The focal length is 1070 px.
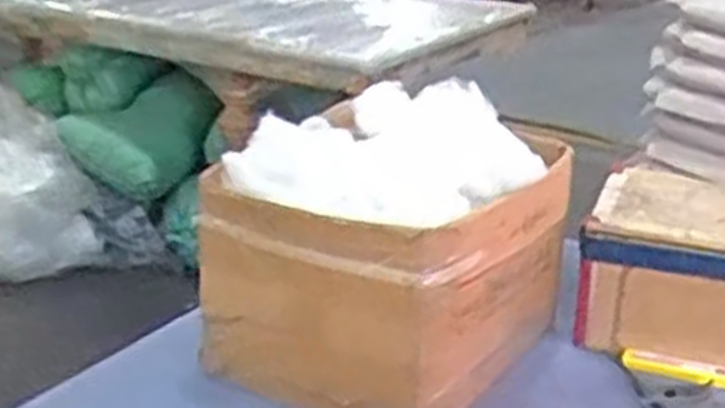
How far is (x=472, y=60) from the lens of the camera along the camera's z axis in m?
2.71

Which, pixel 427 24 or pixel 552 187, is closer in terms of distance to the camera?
pixel 552 187

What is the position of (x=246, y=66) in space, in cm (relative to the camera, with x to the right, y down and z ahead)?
(-27.4, -32.7, 256.1)

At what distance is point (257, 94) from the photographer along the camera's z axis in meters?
2.72

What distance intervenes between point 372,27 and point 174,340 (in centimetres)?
163.8

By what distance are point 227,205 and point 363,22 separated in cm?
174.8

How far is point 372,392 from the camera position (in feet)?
2.98

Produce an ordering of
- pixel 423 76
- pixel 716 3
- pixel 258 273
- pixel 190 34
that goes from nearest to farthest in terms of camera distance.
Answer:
pixel 258 273
pixel 716 3
pixel 423 76
pixel 190 34

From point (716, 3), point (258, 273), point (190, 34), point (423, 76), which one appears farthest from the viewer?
point (190, 34)

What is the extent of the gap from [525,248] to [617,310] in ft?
0.48

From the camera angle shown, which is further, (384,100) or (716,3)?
(716,3)

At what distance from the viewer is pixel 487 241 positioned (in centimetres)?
88.7

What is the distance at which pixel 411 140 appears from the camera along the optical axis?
101.4 cm

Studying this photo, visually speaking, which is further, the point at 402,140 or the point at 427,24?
the point at 427,24

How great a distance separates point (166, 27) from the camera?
2.89m

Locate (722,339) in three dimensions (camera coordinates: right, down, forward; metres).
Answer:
(0.344, 0.129, 1.016)

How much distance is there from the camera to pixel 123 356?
1.02 meters

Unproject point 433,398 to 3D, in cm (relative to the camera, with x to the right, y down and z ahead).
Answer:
(5.9, 16.1, 88.5)

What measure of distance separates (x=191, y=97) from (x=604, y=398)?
2125 millimetres

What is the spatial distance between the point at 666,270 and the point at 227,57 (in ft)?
5.80

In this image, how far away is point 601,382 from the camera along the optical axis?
1.01 m

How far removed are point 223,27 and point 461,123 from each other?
5.910 ft

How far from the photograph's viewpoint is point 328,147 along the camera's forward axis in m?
0.95
